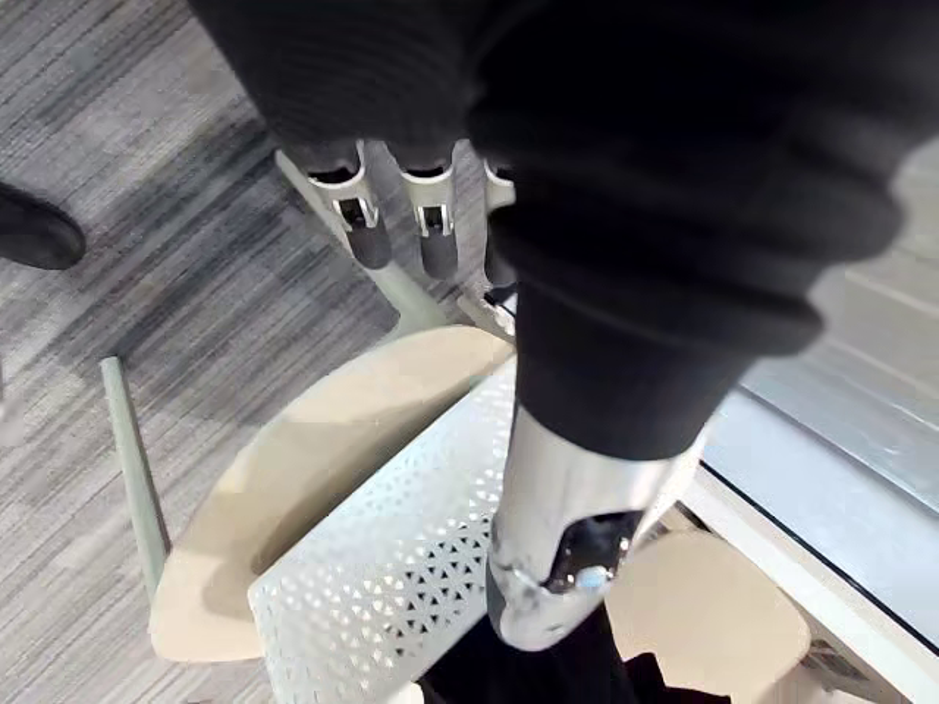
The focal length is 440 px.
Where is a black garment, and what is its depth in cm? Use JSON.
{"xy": [40, 238], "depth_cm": 46.9}
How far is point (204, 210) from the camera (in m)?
0.561
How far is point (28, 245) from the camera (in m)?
0.466
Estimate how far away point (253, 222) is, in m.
0.595
